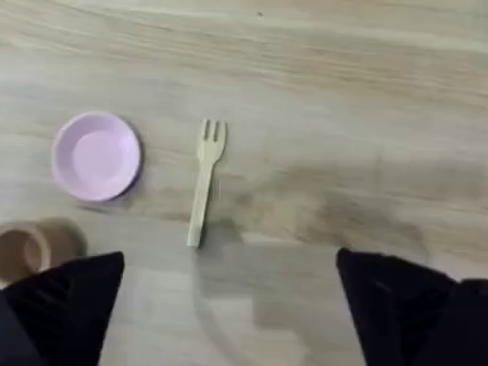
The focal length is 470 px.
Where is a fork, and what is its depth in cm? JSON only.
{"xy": [205, 181], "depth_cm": 41.2}
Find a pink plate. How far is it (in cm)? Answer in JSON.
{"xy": [95, 158], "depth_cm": 41.5}
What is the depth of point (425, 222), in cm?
39.7
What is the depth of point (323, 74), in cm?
40.6
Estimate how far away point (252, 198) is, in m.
0.410
